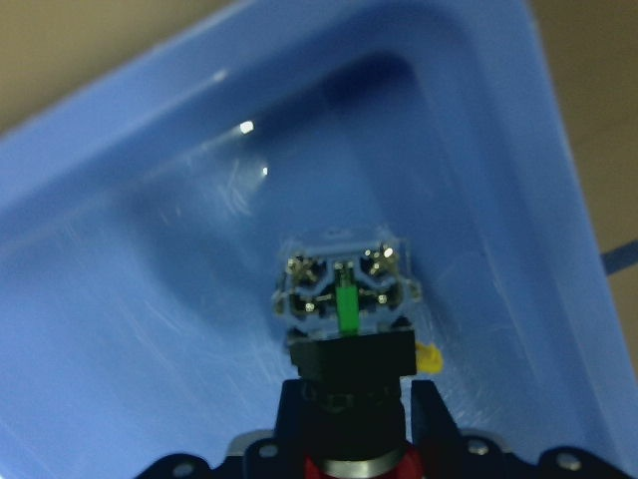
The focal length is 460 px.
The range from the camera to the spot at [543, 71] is 0.163 m.
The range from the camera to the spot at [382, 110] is 0.166 m.
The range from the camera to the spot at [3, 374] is 0.193 m.
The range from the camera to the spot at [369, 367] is 0.130 m.
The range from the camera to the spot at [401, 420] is 0.128 m.
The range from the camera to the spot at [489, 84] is 0.163 m.
